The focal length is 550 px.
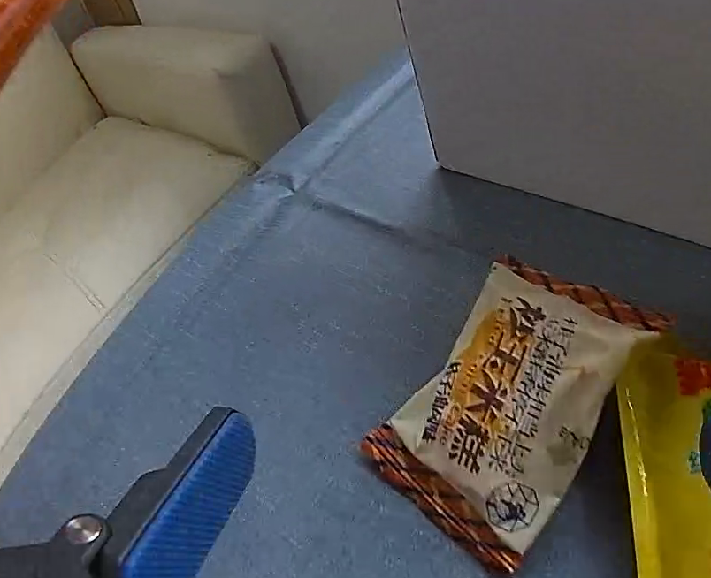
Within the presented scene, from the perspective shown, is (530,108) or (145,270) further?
(145,270)

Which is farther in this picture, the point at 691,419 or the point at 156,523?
the point at 691,419

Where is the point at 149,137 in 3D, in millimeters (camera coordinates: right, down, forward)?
(-380, -260, 902)

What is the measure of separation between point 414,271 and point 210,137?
69.6 centimetres

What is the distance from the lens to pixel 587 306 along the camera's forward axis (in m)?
0.133

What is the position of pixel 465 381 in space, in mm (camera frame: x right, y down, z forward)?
(29, 25, 145)

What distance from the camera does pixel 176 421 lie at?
7.57 inches

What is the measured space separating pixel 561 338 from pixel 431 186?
11.0 cm

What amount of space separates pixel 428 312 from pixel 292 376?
5.3 cm

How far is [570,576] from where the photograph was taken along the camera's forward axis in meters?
0.121

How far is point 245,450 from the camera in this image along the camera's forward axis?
0.113 meters

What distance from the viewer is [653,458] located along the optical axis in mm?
118

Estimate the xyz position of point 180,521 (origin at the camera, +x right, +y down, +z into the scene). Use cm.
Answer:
(-3.2, 4.0, 8.6)

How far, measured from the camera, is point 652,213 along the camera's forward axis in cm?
17.0

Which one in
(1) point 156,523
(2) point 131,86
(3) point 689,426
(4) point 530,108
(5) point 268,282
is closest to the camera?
(1) point 156,523

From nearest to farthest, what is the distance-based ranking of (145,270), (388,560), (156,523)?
1. (156,523)
2. (388,560)
3. (145,270)

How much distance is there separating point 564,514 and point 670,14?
0.139 metres

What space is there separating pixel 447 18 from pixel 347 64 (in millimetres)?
507

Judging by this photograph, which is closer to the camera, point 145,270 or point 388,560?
point 388,560

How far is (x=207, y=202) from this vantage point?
735mm

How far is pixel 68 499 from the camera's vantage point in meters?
0.186

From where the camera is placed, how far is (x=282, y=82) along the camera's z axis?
74.0cm

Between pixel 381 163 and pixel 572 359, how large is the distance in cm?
14.3
